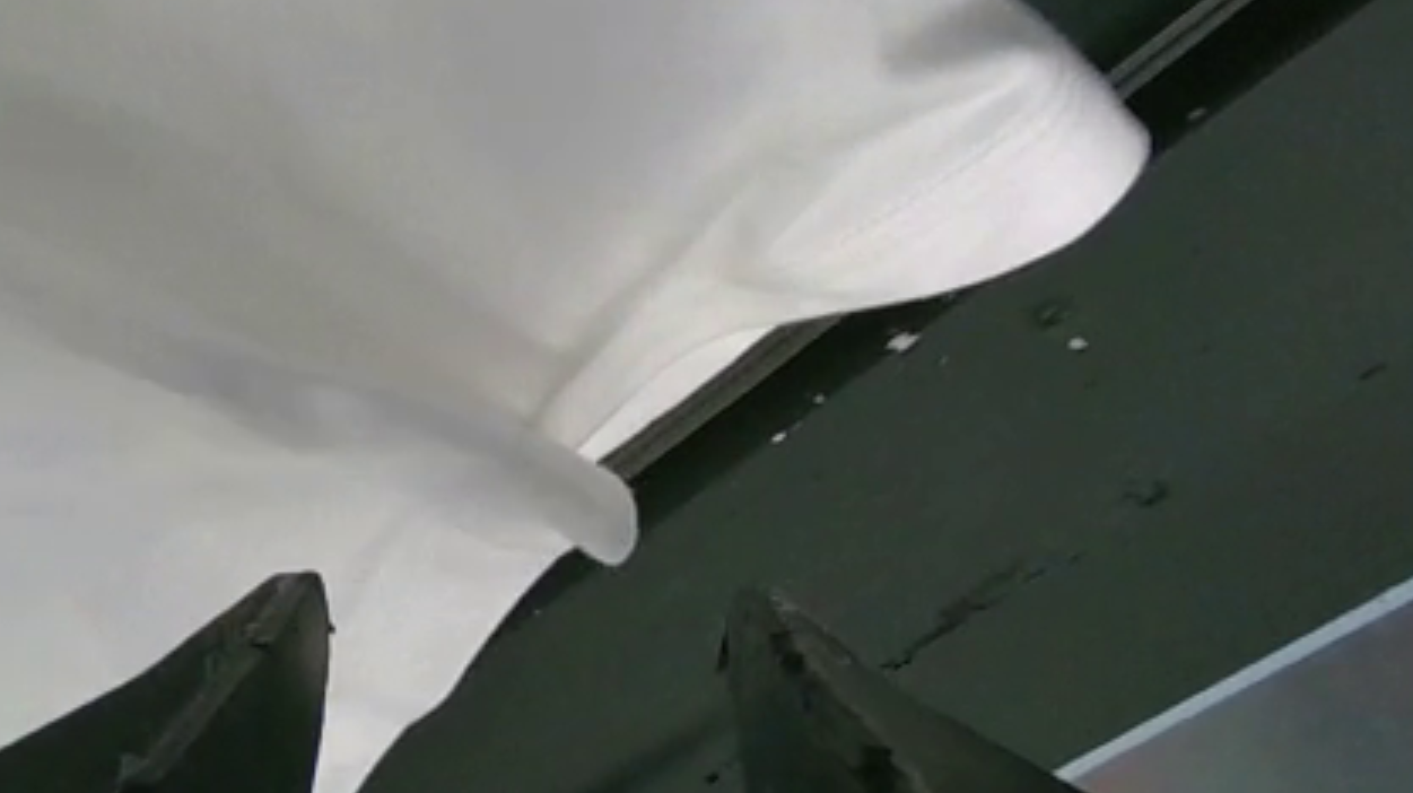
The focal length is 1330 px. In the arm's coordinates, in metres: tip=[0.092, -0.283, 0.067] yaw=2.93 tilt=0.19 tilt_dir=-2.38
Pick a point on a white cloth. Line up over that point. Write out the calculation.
White cloth: pixel (123, 99)
Going straight down, the gripper lands at: (506, 415)
Gap right in the picture ≈ -0.046 m
Gap up in the picture ≈ 0.035 m
Picture right, in the arm's axes = (cos(yaw), sin(yaw)) = (cos(2.93), sin(2.93)) = (-0.978, 0.210)
Picture up, in the arm's axes = (-sin(yaw), cos(yaw)) = (-0.210, -0.978)
Move = gap right × picture right + gap up × picture up = -0.046 × (-0.978, 0.210) + 0.035 × (-0.210, -0.978) = (0.038, -0.044) m
New position = tip + move = (0.092, -0.283) + (0.038, -0.044) = (0.130, -0.327) m
Distance to move = √(0.038² + (-0.044)²) = 0.058 m
Lined up before moving (within 0.02 m)? 0.058 ≥ 0.02, so no
